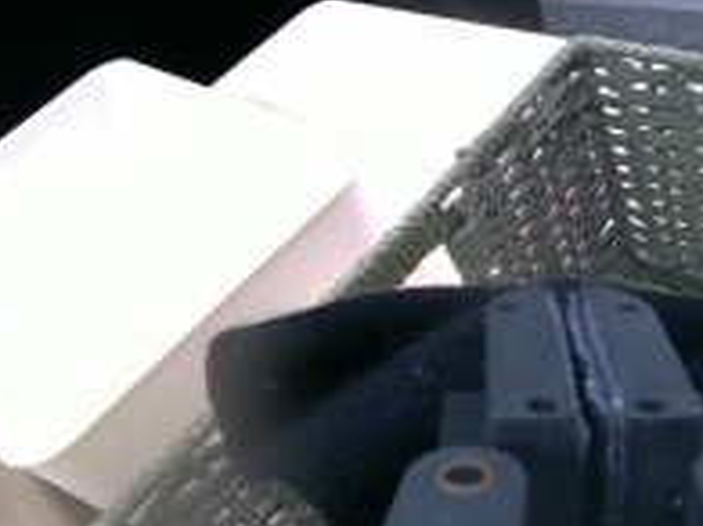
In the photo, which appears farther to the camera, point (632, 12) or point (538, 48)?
point (632, 12)

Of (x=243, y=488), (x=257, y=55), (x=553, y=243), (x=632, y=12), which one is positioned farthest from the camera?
(x=632, y=12)

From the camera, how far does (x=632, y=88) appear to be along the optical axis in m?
0.278

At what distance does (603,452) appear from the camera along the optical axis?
3.01 inches

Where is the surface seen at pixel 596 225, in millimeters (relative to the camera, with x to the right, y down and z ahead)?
(105, -17, 323)

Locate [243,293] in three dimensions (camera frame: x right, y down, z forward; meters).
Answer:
(-0.044, 0.013, 0.345)

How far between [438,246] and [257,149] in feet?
0.739

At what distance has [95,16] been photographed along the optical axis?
1321 millimetres

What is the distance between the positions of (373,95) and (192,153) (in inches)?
4.97

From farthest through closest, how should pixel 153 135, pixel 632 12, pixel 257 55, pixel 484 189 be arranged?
1. pixel 632 12
2. pixel 257 55
3. pixel 153 135
4. pixel 484 189

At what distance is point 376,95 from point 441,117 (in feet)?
0.224

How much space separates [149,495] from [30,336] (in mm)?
282

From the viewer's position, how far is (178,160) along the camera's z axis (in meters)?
0.537

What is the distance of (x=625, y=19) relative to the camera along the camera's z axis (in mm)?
1608

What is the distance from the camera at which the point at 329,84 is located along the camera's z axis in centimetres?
59.0

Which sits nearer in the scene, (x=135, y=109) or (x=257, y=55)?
(x=135, y=109)

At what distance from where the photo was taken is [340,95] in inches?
22.54

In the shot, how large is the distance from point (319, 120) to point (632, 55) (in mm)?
318

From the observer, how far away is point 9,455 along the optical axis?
0.330 meters

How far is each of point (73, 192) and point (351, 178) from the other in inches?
10.50

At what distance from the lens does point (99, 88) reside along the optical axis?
573 millimetres

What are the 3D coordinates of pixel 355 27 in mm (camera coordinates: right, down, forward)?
(6, -186, 636)
